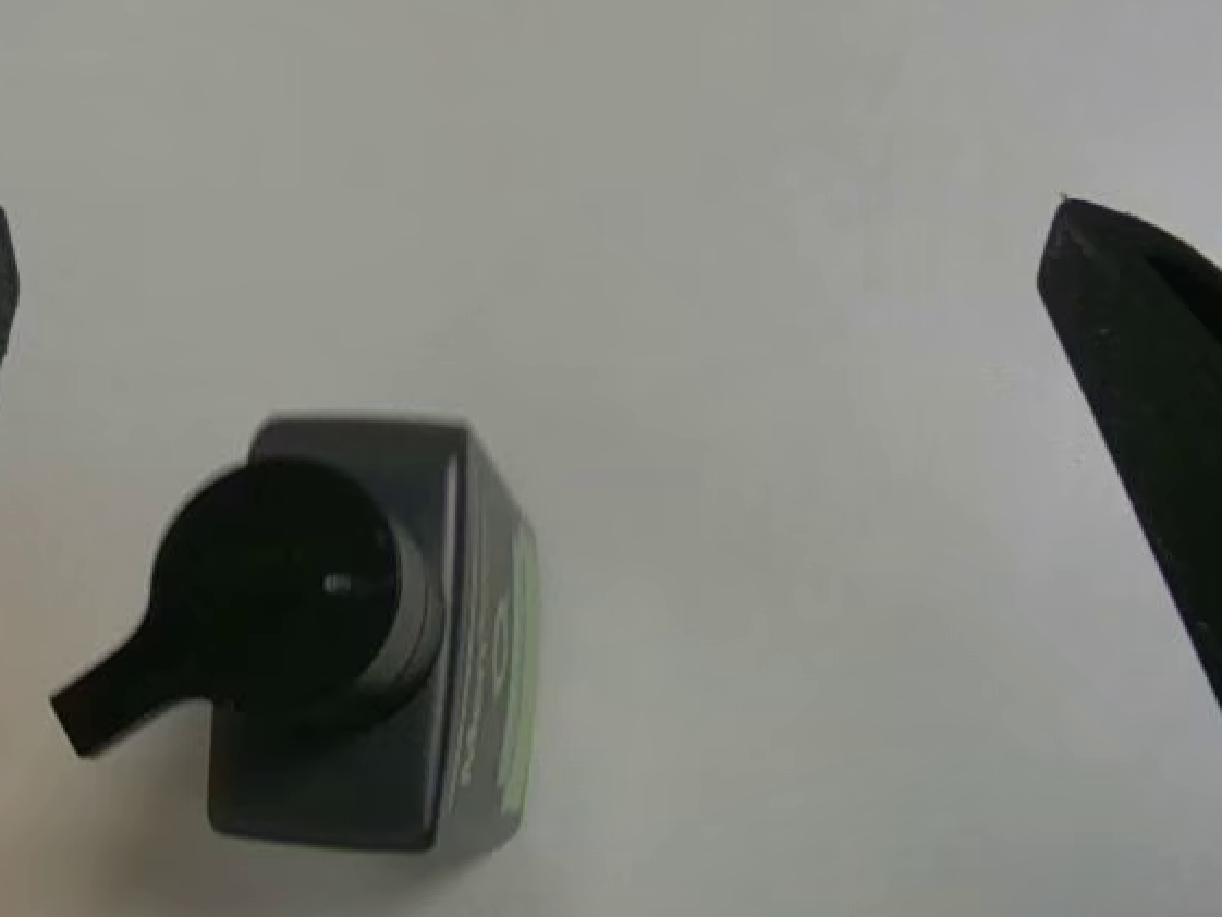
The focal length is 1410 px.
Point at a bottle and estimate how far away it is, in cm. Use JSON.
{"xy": [340, 621], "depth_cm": 16.2}
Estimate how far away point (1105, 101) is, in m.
0.310
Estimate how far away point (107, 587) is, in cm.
32.0
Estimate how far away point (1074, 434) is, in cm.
28.7
